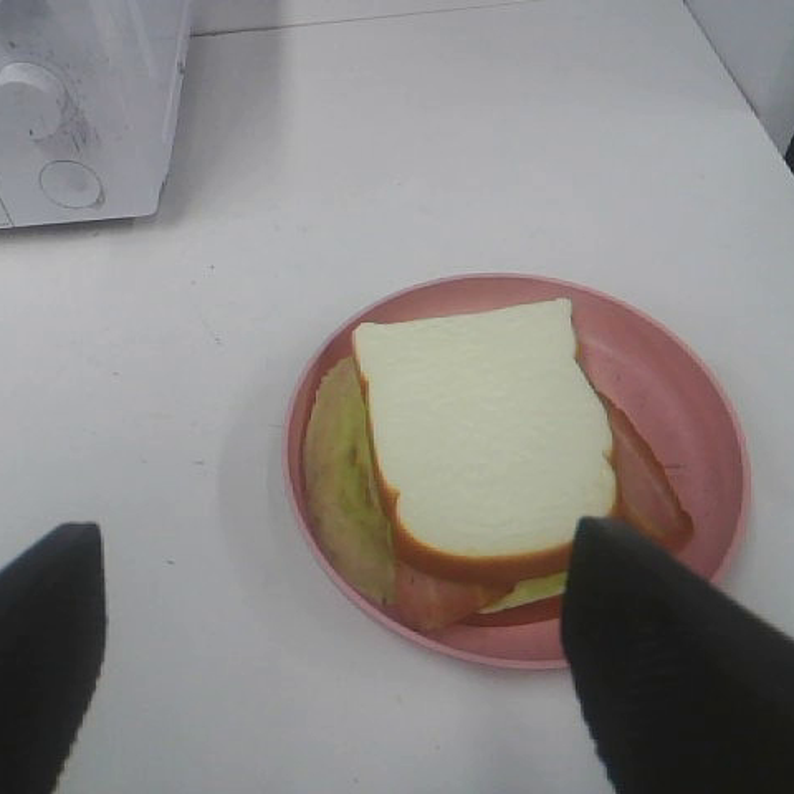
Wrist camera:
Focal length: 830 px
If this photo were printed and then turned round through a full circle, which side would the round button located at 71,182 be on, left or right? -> left
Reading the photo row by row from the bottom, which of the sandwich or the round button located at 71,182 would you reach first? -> the sandwich
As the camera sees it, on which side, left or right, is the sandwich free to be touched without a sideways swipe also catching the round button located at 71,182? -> right
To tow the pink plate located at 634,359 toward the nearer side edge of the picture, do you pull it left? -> no
